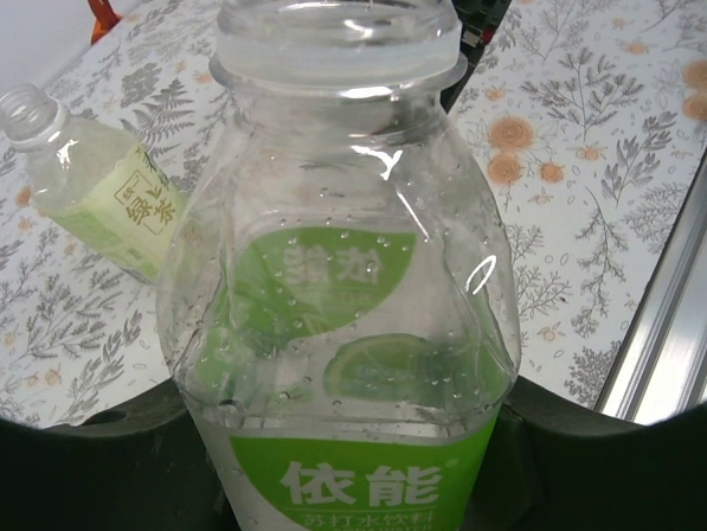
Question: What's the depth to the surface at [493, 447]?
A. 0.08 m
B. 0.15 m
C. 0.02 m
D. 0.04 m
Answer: A

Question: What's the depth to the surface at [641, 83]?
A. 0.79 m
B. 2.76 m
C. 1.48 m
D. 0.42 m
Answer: D

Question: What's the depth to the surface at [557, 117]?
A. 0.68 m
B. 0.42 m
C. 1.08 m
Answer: B

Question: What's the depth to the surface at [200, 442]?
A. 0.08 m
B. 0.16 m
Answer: A

